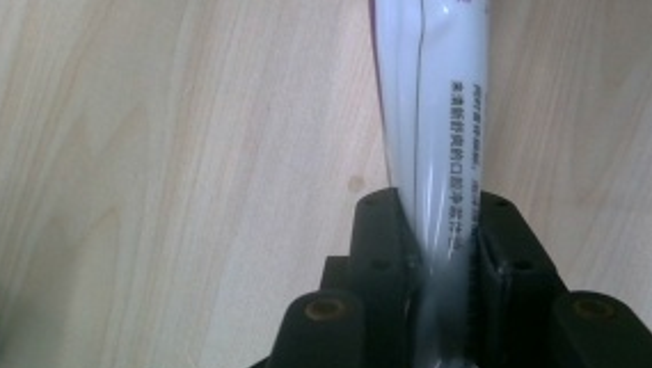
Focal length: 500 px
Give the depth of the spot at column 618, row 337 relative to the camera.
2.4 in
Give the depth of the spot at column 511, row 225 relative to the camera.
3.5 in
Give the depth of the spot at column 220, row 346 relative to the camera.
7.7 in
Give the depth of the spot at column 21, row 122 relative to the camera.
8.1 in
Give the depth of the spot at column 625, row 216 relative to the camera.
6.7 in
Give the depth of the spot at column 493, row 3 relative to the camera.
7.1 in
